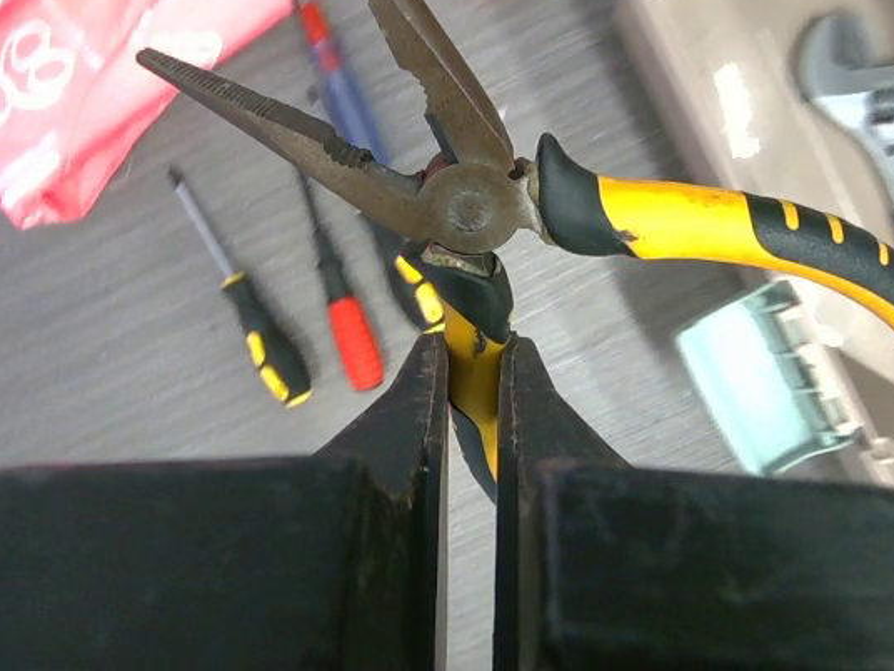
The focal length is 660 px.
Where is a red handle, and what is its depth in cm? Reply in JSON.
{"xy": [354, 338], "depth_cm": 38.7}
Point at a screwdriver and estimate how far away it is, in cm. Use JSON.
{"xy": [276, 358], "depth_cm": 38.5}
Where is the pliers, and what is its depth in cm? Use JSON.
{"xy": [457, 211], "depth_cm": 11.8}
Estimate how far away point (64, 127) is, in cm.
35.1
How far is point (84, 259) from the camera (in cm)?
39.8
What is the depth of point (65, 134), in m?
0.352
